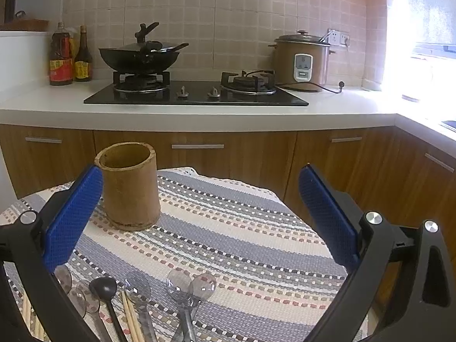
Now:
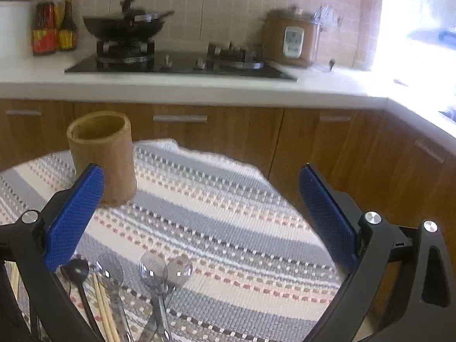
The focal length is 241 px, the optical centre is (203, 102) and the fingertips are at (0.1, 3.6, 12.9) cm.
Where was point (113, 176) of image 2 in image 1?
[139, 201]
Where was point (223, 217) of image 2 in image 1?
[243, 236]
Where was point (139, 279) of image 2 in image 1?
[166, 295]
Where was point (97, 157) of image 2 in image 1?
[124, 183]
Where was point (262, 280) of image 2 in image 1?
[282, 292]
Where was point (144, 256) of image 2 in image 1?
[169, 274]
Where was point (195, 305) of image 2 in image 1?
[219, 317]
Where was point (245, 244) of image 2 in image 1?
[264, 260]
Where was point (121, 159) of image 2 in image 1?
[146, 186]
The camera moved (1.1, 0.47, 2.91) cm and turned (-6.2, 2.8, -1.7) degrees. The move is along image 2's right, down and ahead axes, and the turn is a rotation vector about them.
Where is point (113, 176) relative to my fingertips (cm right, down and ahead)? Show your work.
Same point in image 1: (139, 201)
Lens distortion: too large to triangulate
Depth by eye: about 31.4 cm
Right of the camera: about -12.8 cm
Down from the camera: about 10.6 cm
Offset = (right, down, depth) - fingertips = (-12.8, 10.6, 31.4) - (0.1, 3.6, 12.9) = (-12.9, 7.0, 18.5) cm
Is that point where the fingertips would close? no
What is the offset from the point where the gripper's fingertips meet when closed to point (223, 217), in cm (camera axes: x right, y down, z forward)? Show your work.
Same point in image 1: (243, 236)
Lens distortion: too large to triangulate
Depth by eye: about 34.0 cm
Right of the camera: about 3.1 cm
Down from the camera: about 17.8 cm
Offset = (right, down, depth) - fingertips = (3.1, 17.8, 34.0) - (0.1, 3.6, 12.9) = (3.0, 14.2, 21.1) cm
Is that point where the fingertips would close? no
